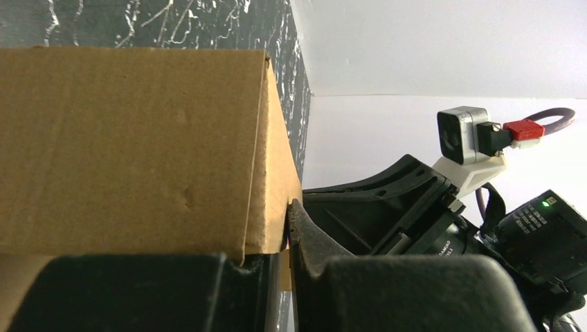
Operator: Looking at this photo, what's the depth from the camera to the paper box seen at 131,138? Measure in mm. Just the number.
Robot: 78
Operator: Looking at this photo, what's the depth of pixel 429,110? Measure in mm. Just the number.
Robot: 877
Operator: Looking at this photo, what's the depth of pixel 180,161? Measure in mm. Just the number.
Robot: 76
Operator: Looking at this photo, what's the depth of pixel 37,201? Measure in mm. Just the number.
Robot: 74
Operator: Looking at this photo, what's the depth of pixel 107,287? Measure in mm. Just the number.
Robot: 32
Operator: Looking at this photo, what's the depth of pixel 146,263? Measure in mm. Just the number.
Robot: 34
